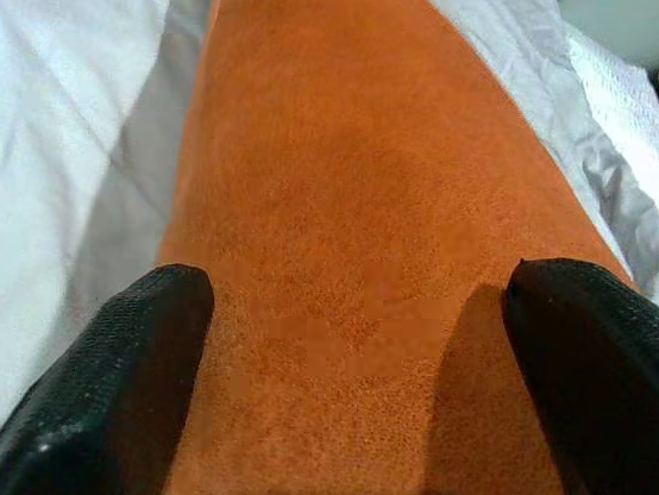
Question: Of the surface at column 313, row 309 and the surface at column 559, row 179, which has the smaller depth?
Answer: The surface at column 313, row 309

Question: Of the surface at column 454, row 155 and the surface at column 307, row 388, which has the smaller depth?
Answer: The surface at column 307, row 388

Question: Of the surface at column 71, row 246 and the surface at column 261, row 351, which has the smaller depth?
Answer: The surface at column 261, row 351

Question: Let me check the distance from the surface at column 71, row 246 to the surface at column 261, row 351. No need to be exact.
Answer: 13 centimetres

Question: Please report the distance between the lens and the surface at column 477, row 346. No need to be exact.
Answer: 10 centimetres

